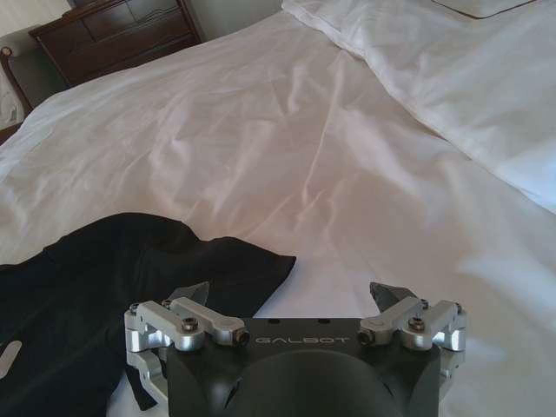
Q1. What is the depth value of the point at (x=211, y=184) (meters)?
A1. 0.488 m

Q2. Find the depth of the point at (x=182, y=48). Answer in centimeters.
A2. 266.7 cm

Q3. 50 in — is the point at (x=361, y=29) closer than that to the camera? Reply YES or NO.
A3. YES

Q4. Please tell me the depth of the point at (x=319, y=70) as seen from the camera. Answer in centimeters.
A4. 66.2 cm

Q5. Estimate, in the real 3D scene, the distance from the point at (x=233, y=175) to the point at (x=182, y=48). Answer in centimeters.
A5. 259.3 cm

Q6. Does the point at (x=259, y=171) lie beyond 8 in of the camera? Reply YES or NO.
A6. YES

